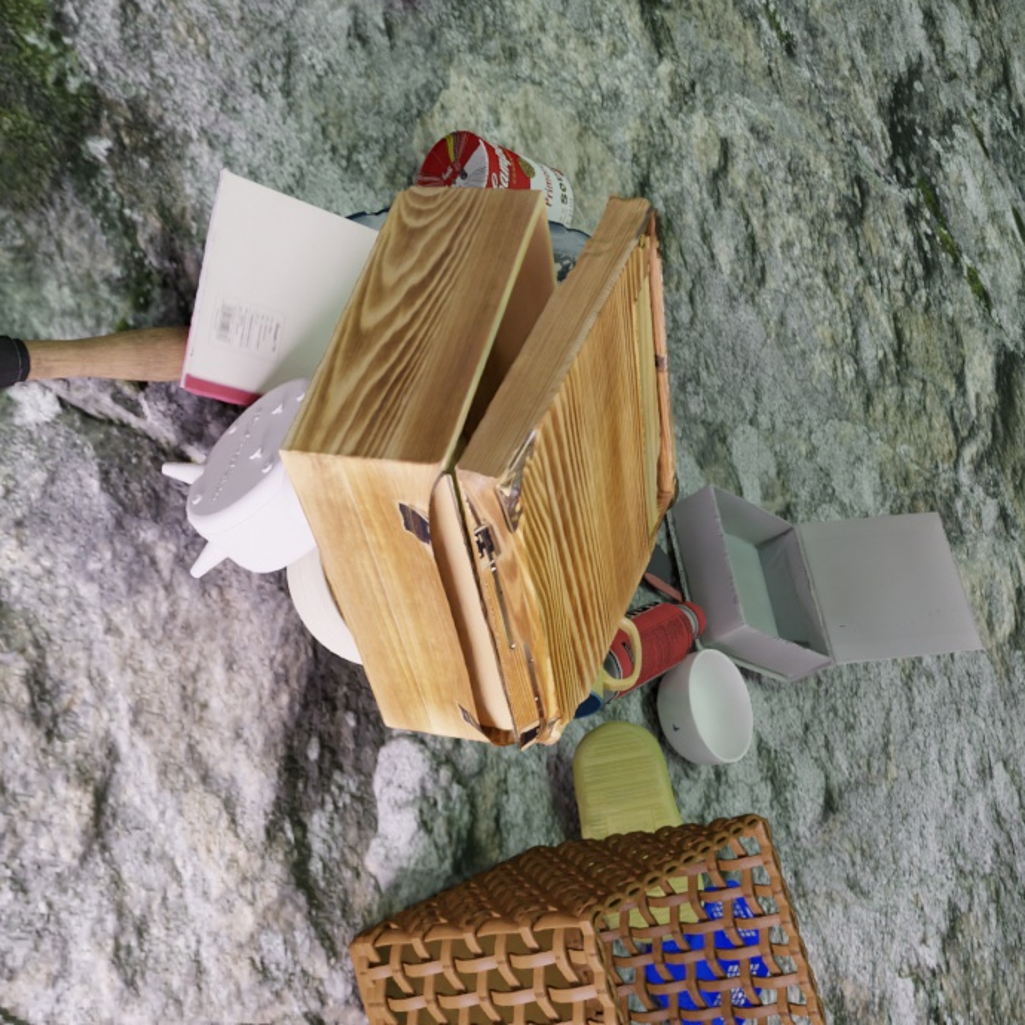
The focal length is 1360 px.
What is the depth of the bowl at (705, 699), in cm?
126.3
